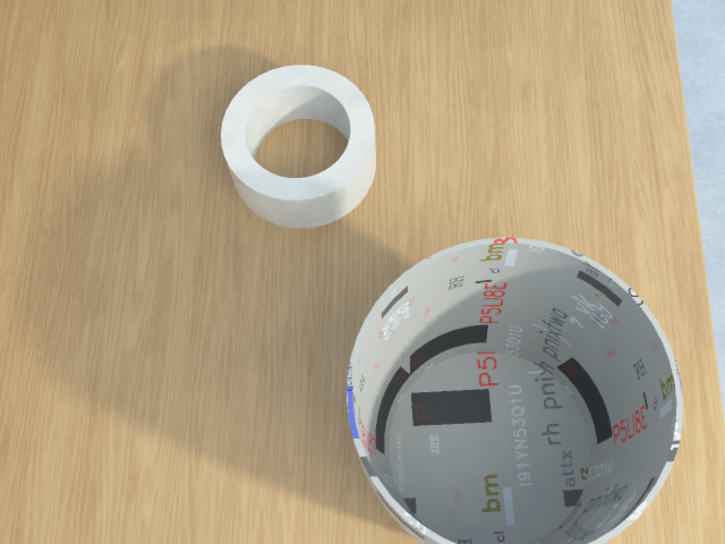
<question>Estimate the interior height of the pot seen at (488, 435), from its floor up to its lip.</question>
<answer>6 inches</answer>
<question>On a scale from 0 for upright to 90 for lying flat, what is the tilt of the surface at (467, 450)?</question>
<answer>90 deg</answer>
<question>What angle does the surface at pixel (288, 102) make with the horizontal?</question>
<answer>90 deg</answer>
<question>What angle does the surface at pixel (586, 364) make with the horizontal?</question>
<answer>80 deg</answer>
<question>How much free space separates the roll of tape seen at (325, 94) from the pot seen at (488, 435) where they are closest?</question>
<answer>5 inches</answer>
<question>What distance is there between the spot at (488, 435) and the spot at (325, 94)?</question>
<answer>11 inches</answer>
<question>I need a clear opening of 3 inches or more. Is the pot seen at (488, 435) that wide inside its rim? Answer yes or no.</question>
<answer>yes</answer>
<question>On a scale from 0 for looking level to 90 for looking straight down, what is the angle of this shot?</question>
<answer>68 deg</answer>
